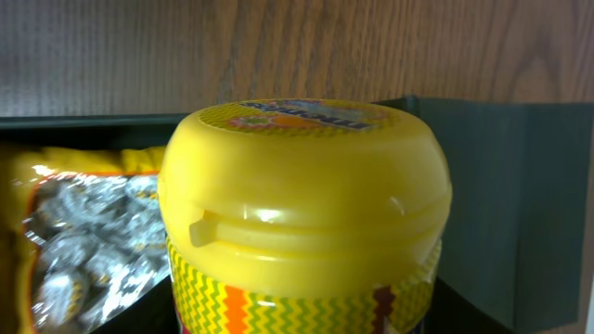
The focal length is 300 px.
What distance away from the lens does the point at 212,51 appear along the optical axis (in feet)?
0.560

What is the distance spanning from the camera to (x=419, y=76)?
0.685ft

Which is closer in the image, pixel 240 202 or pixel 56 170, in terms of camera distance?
pixel 240 202

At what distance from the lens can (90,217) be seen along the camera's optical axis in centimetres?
13.5

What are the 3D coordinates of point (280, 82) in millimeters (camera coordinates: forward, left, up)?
(183, 8, 51)

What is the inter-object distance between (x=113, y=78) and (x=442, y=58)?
0.210 m

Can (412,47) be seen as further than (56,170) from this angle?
Yes

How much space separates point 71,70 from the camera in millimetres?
154

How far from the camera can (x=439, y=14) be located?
207 millimetres

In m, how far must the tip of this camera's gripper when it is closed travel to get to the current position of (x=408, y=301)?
0.042

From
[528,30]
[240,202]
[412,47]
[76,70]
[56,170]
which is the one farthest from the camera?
[528,30]

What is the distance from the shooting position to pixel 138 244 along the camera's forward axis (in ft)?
0.465

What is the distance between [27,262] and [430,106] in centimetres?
24.4

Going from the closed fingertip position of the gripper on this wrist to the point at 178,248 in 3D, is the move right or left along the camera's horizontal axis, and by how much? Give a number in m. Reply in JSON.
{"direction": "left", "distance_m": 0.024}

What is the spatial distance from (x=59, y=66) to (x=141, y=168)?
0.073 m

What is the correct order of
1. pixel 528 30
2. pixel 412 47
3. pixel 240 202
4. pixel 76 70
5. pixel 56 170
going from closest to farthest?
1. pixel 240 202
2. pixel 56 170
3. pixel 76 70
4. pixel 412 47
5. pixel 528 30

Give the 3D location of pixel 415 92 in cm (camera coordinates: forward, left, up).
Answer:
(20.9, -8.4, 5.1)

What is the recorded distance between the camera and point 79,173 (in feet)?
0.428

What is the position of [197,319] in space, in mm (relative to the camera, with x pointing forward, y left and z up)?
(61, 20, -31)

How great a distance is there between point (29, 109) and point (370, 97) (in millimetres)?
192

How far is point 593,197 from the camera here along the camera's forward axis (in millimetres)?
272

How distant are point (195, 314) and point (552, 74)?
0.310 meters

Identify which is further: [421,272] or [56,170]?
[56,170]

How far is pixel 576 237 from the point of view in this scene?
0.271m

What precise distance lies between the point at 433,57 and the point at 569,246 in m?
0.220

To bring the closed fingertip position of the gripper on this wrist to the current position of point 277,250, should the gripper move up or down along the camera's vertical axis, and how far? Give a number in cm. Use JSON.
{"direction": "up", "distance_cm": 2.0}

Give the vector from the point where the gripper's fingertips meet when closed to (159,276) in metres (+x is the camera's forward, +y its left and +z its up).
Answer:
(0.049, 0.065, -0.019)
